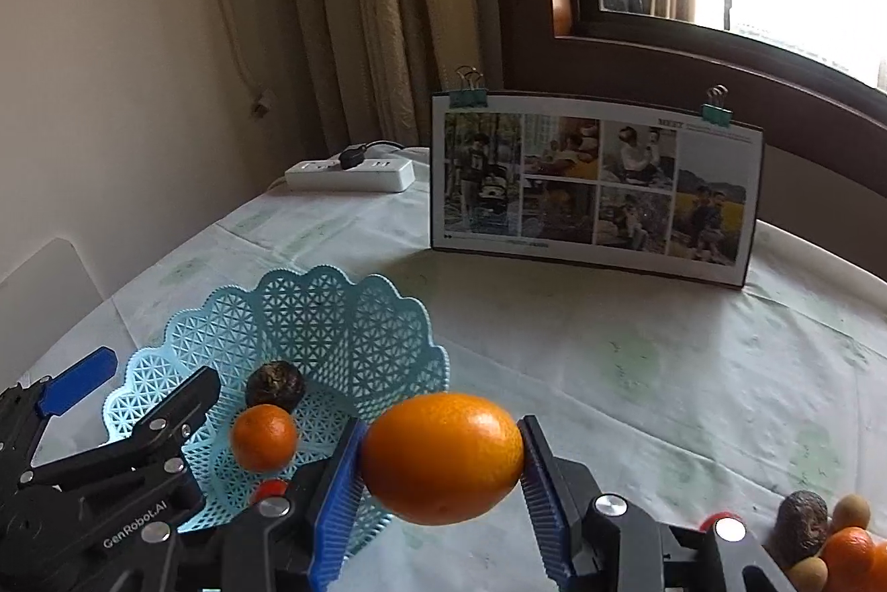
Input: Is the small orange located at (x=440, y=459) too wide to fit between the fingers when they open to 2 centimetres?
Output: yes
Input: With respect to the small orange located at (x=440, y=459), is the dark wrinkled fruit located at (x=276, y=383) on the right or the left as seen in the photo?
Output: left
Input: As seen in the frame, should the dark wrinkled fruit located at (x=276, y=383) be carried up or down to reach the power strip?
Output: up
